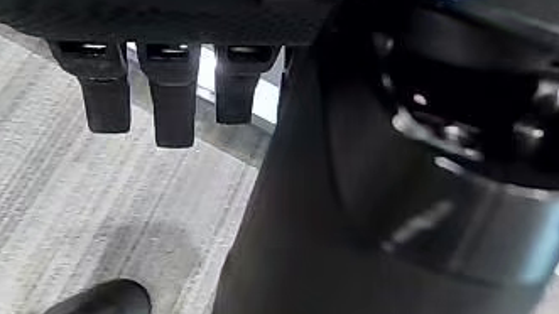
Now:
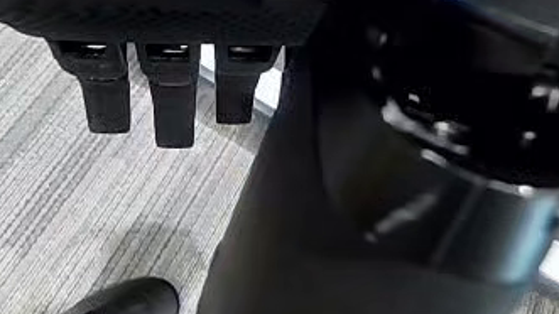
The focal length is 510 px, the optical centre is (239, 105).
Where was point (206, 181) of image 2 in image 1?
[173, 179]
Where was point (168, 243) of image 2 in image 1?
[136, 244]
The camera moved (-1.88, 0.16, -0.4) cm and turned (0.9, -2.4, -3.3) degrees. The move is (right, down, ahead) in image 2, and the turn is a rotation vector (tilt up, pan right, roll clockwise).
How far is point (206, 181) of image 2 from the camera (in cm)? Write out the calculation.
Match in image 1: (173, 179)
Lens distortion: small
Without the rotation = (173, 179) rotated by (-0.9, 2.4, 3.3) degrees = (190, 184)
Shift in x = 190 - 206 = -16 px
Pixels from centre = 190 - 239 = -49 px
Depth = (focal length * move right - pixels from centre * move ahead) / shift = (510 * (-1.88) - (-49) * (-0.4)) / (-16) = (-958.8 - 19.6) / (-16) = -978.4 / (-16) = 61.1 cm
